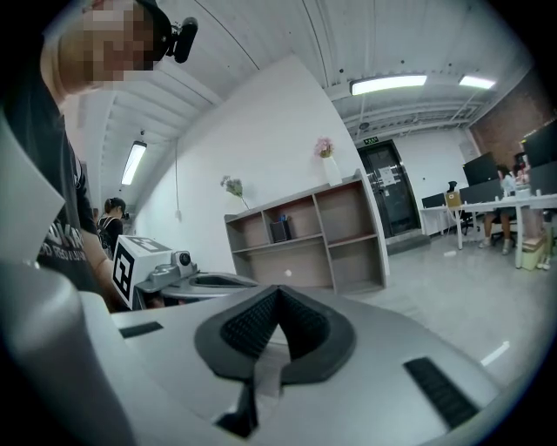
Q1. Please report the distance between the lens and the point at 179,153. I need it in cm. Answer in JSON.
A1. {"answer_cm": 146.2}

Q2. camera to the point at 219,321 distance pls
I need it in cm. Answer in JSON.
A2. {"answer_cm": 5.0}

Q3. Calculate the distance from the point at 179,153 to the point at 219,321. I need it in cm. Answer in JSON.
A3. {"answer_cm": 218.5}

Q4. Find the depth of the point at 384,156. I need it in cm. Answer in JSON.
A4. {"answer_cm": 251.4}

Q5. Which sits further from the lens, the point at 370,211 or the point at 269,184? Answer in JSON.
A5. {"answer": "point at 269,184"}

